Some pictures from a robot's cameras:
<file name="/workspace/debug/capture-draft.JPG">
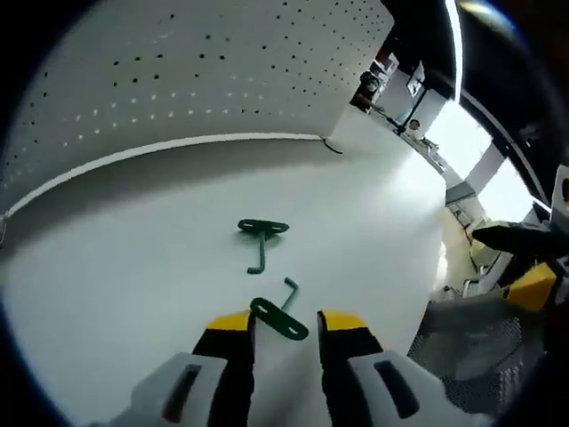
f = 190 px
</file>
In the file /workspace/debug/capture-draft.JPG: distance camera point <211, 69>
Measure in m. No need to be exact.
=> 0.16 meters
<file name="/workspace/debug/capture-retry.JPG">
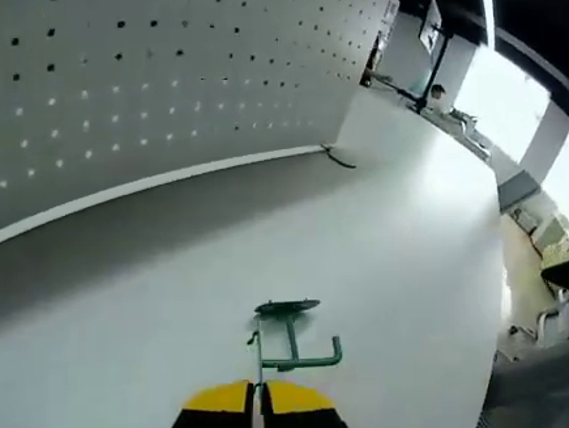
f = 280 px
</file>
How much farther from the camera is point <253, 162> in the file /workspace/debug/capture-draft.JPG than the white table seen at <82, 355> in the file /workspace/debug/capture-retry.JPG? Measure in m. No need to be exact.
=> 0.13 meters
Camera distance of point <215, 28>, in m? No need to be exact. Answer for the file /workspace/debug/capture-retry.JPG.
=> 0.19 meters
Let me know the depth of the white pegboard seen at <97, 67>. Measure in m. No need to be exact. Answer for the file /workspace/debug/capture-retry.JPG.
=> 0.14 meters
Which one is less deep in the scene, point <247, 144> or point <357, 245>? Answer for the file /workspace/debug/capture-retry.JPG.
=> point <357, 245>
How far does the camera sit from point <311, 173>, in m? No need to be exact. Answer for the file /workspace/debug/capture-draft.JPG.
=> 0.28 meters
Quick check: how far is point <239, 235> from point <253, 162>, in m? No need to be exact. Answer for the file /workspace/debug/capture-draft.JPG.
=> 0.12 meters
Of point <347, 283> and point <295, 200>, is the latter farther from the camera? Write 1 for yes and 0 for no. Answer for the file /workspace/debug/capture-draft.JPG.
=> 1
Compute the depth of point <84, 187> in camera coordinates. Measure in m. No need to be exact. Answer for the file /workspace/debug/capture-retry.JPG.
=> 0.19 meters
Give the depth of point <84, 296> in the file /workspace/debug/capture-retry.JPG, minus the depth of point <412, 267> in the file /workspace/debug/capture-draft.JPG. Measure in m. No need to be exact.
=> -0.08 meters
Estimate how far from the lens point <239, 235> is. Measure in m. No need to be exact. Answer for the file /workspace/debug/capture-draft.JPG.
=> 0.16 meters
